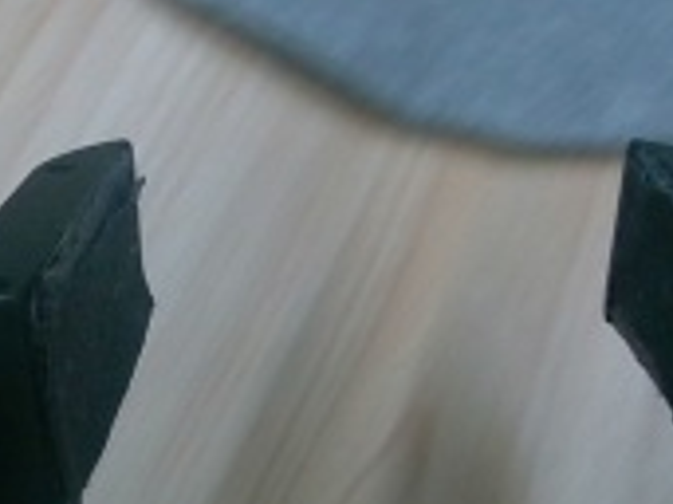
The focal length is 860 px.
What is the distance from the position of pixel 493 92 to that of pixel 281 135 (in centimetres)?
4.1

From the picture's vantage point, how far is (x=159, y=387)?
133 millimetres

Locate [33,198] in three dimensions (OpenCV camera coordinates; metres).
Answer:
(-0.031, -0.005, 0.087)

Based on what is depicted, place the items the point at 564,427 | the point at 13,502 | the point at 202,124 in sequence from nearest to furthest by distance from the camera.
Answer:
the point at 13,502
the point at 564,427
the point at 202,124

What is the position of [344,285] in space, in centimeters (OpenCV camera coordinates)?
(0.1, 0.5, 14.1)

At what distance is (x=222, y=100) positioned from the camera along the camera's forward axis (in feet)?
0.516

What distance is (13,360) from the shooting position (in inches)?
2.80

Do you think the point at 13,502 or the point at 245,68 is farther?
the point at 245,68

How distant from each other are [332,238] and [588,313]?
0.044 m

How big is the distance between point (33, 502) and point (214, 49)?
0.106 m

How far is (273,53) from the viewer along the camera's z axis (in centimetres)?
16.2

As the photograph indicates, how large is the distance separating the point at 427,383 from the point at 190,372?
0.037 meters

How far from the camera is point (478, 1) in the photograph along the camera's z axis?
6.69 inches

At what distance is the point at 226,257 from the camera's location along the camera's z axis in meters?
0.143

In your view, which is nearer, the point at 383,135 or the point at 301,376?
the point at 301,376

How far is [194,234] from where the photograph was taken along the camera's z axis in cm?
14.5

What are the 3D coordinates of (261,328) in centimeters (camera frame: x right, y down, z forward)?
(-1.2, 1.2, 13.7)

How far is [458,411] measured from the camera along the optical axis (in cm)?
13.2

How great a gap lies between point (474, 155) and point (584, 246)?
0.025 meters

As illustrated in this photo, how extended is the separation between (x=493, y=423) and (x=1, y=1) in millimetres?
123

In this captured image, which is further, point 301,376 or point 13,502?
point 301,376

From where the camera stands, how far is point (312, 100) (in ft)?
0.517

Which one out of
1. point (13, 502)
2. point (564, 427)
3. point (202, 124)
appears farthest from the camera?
point (202, 124)
